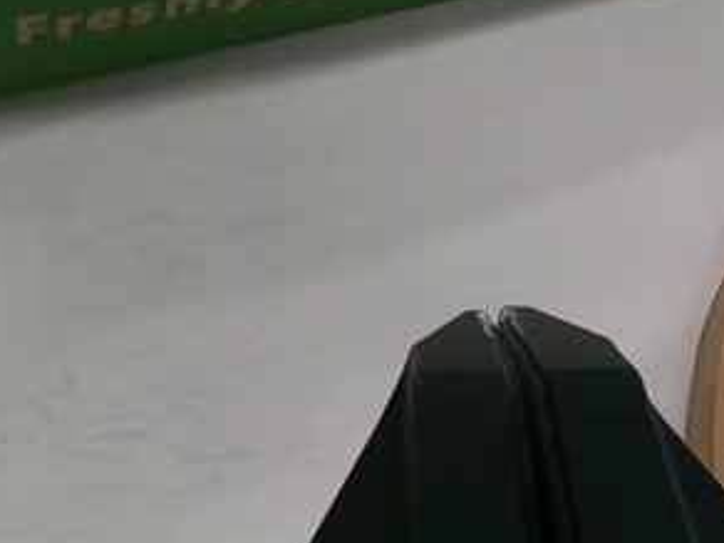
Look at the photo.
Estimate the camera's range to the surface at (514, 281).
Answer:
Maybe 17.9 cm.
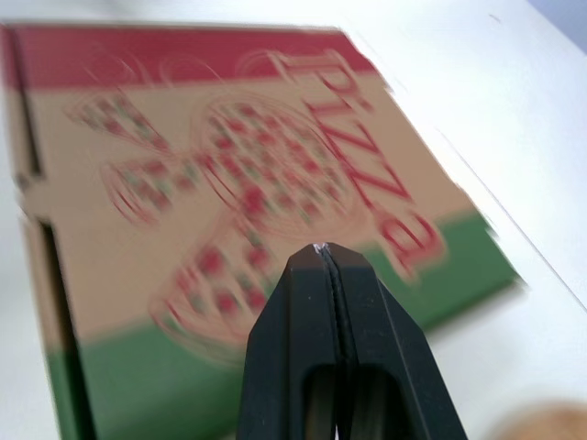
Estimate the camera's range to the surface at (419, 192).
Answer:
Maybe 20.4 cm.
